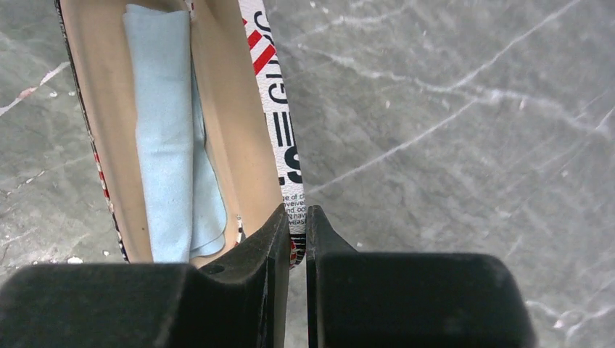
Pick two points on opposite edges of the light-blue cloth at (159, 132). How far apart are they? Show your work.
Physical size ~ 3.4 cm
Opposite edges: (136, 136), (203, 127)
Size in pixels = sqrt((203 - 136)**2 + (136 - 127)**2) = 68 px
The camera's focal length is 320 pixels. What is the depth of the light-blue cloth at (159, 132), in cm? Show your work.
Distance = focal length * physical size / size in pixels = 320 * 3.4 / 68 = 16.0 cm
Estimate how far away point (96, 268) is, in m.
0.03
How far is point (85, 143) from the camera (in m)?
0.18
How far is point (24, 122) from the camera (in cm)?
17.3
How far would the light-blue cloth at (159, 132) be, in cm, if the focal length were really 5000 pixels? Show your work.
Distance = focal length * physical size / size in pixels = 5000 * 3.4 / 68 = 250.0 cm
